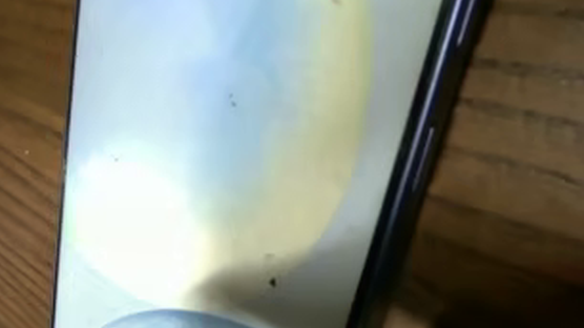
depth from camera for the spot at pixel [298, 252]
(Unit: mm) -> The spot at pixel [298, 252] sits about 100 millimeters away.
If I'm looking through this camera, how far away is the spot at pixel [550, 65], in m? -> 0.079 meters.
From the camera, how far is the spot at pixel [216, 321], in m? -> It's 0.113 meters away.
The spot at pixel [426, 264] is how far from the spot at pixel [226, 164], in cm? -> They're about 3.6 centimeters apart.
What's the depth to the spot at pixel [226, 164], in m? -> Roughly 0.105 meters from the viewpoint.
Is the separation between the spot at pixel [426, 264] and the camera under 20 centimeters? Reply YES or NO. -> YES
